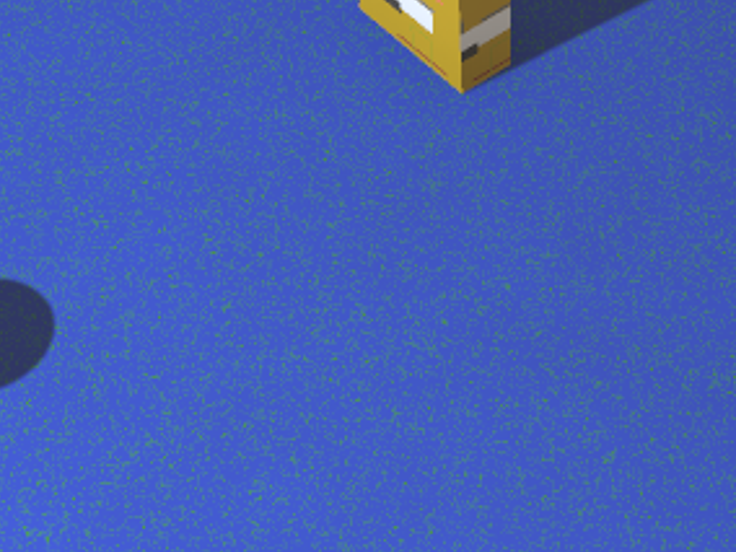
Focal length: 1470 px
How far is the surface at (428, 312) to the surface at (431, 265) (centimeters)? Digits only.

3.0

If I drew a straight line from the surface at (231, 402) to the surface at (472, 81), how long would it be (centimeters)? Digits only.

24.1

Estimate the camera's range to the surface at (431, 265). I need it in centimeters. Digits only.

76.1

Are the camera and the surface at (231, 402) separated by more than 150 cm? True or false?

false

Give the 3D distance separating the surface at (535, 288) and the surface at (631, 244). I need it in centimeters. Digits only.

5.8

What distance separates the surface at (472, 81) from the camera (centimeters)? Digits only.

83.6

